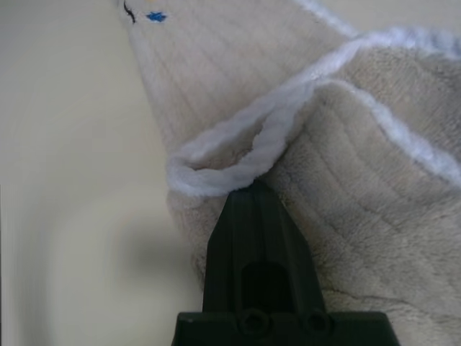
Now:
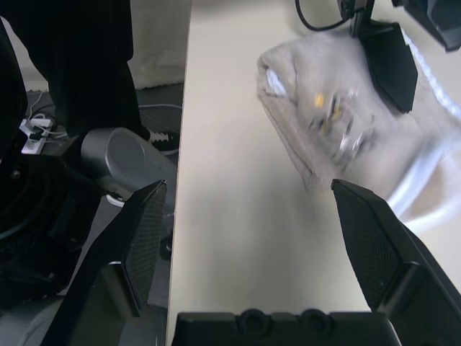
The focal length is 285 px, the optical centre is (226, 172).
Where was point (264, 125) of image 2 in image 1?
[140, 196]
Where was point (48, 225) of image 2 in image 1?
out of view
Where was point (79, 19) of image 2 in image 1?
out of view
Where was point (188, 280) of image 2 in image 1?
out of view
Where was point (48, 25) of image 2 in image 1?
out of view
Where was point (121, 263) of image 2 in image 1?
on the gripper
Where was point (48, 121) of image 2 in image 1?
out of view
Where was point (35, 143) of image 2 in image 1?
out of view
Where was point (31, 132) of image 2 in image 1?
out of view
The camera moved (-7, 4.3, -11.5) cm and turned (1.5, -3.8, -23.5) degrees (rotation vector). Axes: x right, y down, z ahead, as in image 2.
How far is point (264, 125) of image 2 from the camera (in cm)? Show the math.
Match in image 1: (140, 196)
Lens distortion: small
Without the rotation = (140, 196) rotated by (-1.5, 3.8, 23.5) degrees = (156, 171)
Shift in x = 156 - 264 = -108 px
Pixels from centre = 156 - 226 = -70 px
Depth = (focal length * move right - pixels from centre * move ahead) / shift = (285 * (-7) - (-70) * (-11.5)) / (-108) = (-1995 - 805) / (-108) = -2800 / (-108) = 25.9 cm
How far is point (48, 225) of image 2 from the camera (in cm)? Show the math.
Match in image 1: out of view, so can't triangulate
Depth ~ 29.3 cm
